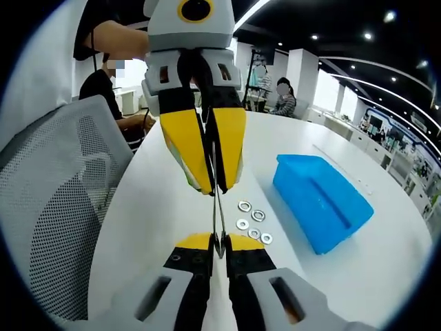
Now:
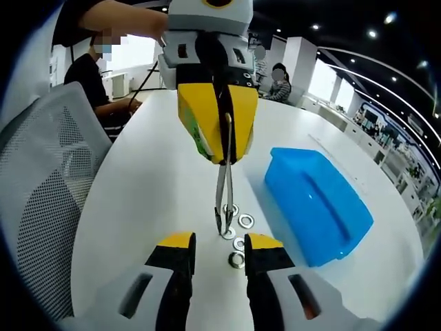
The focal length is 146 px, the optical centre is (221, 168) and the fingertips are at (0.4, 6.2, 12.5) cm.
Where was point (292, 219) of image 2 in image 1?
[299, 214]
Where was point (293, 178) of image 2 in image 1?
[299, 181]
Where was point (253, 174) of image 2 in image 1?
[262, 176]
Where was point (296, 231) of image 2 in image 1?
[303, 224]
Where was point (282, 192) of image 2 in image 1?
[288, 191]
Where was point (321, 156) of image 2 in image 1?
[323, 160]
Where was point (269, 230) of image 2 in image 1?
[278, 223]
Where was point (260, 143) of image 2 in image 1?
[266, 151]
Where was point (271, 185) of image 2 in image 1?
[279, 186]
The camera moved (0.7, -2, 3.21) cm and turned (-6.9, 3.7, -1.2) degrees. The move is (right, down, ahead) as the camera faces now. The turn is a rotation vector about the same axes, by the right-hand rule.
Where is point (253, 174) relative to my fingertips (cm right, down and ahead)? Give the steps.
Same point in image 1: (262, 176)
Lens distortion: too large to triangulate
Depth ≈ 22.7 cm
Right of the camera ≈ 5.2 cm
Down from the camera ≈ 0.9 cm
From the fingertips = (right, down, depth) − fingertips = (5.2, 0.9, 22.7) − (0.4, 6.2, 12.5) = (4.8, -5.3, 10.2) cm
Is that point where the fingertips would close? no
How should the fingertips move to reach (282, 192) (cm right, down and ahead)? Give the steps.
Same point in image 1: (288, 191)
Lens distortion: small
Without the rotation = (288, 191) rotated by (6.9, -3.7, 1.2) degrees = (276, 174)
Disparity in y = 174 − 192 = -18 px
Pixels from centre = 174 − 168 = 6 px
Depth = (focal length × move down − pixels from centre × move ahead) ÷ disparity = (146 × (-2) − 6 × 3.21) ÷ (-18) = (-292 − 19.26) ÷ (-18) = -311.26 ÷ (-18) = 17.3 cm
Right of the camera ≈ 7.8 cm
Down from the camera ≈ 3.1 cm
From the fingertips = (right, down, depth) − fingertips = (7.8, 3.1, 17.3) − (0.4, 6.2, 12.5) = (7.4, -3.1, 4.8) cm
Is that point where the fingertips would close? no
